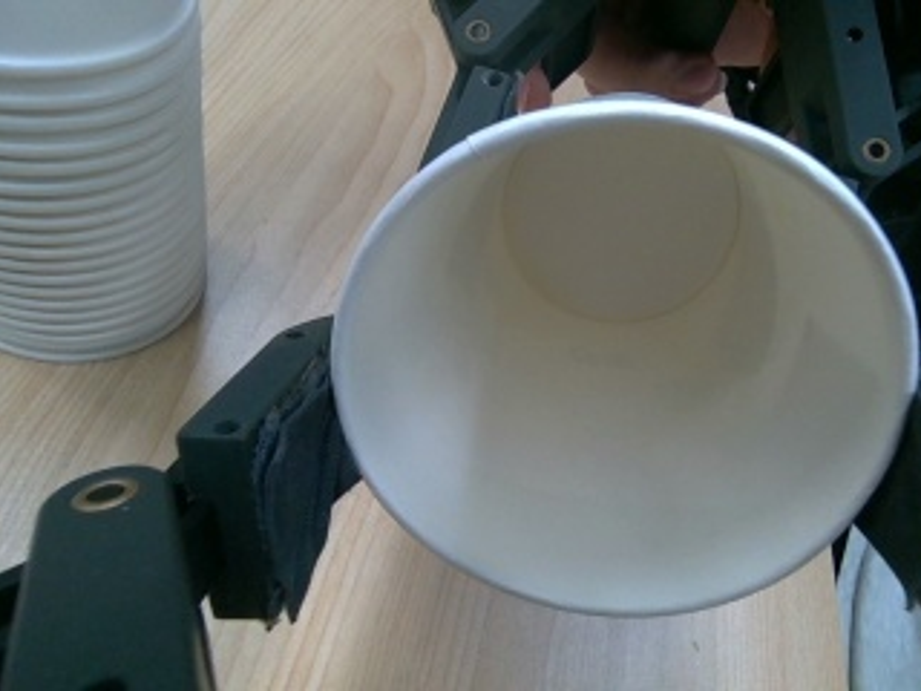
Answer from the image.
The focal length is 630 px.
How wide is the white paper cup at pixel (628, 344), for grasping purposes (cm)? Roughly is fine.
7 centimeters

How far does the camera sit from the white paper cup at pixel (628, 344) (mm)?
143 millimeters

